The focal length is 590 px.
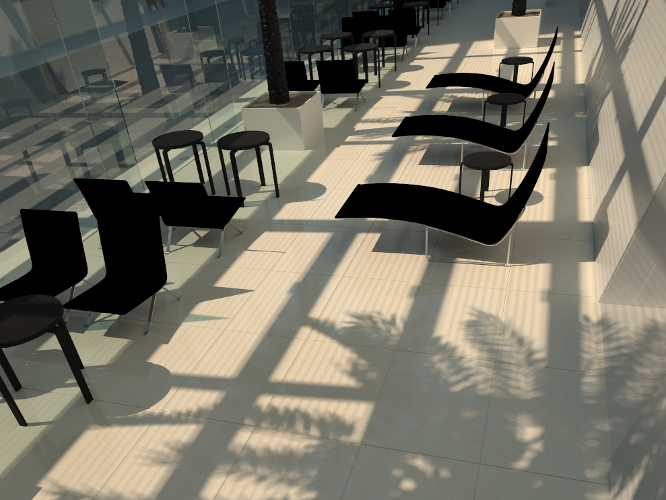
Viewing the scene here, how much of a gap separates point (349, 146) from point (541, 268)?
4.64 meters

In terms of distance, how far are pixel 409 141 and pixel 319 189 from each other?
2162 millimetres

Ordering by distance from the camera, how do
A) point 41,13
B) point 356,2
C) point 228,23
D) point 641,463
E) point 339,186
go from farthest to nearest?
point 356,2
point 228,23
point 339,186
point 41,13
point 641,463

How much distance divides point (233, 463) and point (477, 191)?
202 inches

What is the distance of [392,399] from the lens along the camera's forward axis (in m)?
4.37

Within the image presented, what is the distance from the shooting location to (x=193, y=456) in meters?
4.01

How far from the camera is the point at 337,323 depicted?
538 centimetres

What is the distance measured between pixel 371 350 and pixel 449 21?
54.3ft

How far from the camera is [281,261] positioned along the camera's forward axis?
6.54 meters

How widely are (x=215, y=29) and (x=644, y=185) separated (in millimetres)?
6837

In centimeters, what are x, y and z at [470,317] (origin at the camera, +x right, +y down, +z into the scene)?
(124, 60, 527)

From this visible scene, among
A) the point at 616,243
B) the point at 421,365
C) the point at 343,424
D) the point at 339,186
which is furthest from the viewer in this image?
the point at 339,186

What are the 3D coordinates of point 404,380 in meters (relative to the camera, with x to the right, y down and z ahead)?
(0.57, 1.03, 4.57)

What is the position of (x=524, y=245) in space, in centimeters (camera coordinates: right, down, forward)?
(205, -4, 639)

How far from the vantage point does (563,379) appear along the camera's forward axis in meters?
4.43

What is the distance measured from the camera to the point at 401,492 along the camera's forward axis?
141 inches

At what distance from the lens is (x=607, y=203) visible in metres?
6.33

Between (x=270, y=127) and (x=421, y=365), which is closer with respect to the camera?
(x=421, y=365)

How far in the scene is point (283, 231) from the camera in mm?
7227

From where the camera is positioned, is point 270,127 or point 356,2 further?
point 356,2

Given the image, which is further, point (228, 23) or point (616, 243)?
point (228, 23)

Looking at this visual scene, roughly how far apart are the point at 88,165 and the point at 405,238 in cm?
403

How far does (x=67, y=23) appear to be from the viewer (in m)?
7.09
